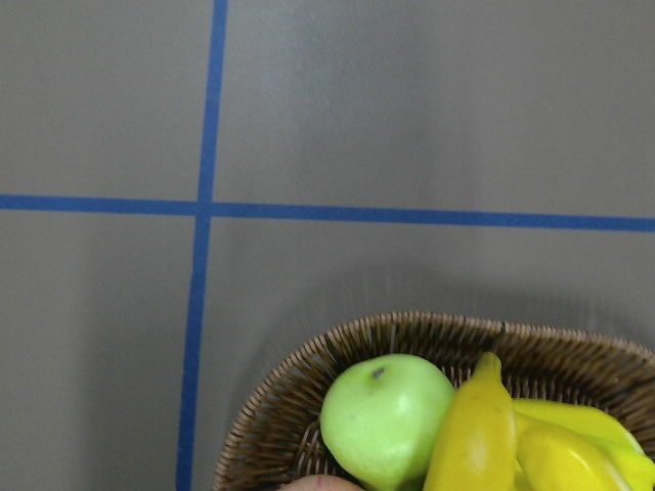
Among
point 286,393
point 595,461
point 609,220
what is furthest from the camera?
point 609,220

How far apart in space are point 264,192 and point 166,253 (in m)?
0.077

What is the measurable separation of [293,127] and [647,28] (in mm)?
272

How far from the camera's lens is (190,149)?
12.72 inches

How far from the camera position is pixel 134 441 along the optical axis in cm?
30.3

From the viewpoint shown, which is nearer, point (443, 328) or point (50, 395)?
point (443, 328)

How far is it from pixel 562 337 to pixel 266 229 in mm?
194

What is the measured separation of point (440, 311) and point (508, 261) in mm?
59

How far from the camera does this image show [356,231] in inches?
12.68

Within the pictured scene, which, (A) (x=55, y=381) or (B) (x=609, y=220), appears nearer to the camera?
(A) (x=55, y=381)

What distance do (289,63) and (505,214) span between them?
0.603ft

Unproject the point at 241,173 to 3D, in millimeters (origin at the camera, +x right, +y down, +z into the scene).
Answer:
(-59, -48, 323)

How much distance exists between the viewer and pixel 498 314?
0.320m

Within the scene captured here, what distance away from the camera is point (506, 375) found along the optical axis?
0.306 m

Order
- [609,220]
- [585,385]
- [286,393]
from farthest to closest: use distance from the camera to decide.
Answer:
[609,220]
[585,385]
[286,393]

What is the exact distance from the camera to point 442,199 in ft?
1.072

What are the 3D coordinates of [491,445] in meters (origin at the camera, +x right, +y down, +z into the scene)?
(0.072, 0.089, 0.207)

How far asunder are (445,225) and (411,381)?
11.9 cm

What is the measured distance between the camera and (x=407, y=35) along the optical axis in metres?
0.338

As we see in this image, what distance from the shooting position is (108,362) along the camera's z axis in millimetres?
307

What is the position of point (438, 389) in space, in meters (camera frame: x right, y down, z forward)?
(0.059, 0.078, 0.252)

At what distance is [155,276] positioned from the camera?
1.029 feet

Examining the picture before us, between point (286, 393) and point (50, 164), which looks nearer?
point (286, 393)
